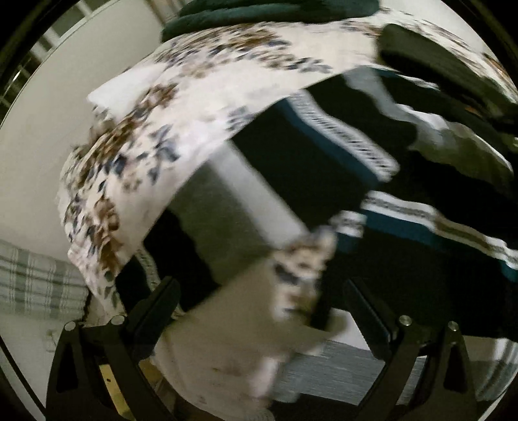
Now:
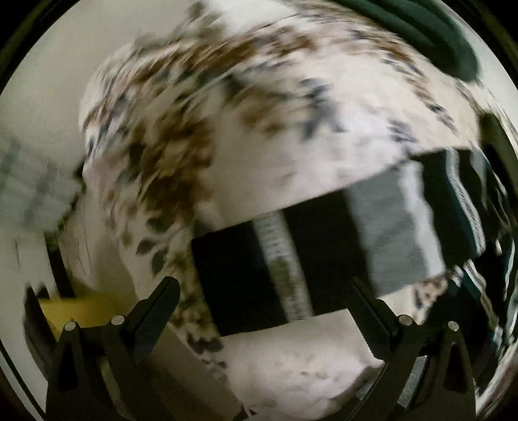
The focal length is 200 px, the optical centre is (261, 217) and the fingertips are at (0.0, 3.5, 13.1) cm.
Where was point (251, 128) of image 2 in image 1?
[128, 191]
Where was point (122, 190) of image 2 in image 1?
[90, 261]
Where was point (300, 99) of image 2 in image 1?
[153, 150]
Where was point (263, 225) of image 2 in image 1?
[140, 256]
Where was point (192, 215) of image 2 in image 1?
[118, 262]
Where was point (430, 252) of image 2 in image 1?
[268, 218]
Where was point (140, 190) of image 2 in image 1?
[98, 257]
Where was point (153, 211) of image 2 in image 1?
[105, 268]
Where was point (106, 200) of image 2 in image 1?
[85, 271]
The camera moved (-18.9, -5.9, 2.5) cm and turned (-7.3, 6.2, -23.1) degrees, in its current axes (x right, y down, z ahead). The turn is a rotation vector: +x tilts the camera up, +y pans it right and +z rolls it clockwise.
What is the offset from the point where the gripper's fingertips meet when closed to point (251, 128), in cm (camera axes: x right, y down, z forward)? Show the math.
Match in image 1: (128, 191)
Lens distortion: too large to triangulate
Depth ≈ 20.9 cm
Right of the camera ≈ -1.2 cm
Down from the camera ≈ -10.1 cm
From the fingertips = (right, down, depth) - fingertips = (-1.2, -10.1, 20.9) - (0.0, 3.5, 13.1) = (-1.2, -13.6, 7.8) cm
Between the fingers? no
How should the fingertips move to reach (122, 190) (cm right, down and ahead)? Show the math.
Match in image 1: (90, 261)
Lens distortion: too large to triangulate
Depth ≈ 22.2 cm
Right of the camera ≈ -19.0 cm
Down from the camera ≈ -3.8 cm
From the fingertips = (right, down, depth) - fingertips = (-19.0, -3.8, 22.2) - (0.0, 3.5, 13.1) = (-19.0, -7.3, 9.1) cm
Between the fingers? no
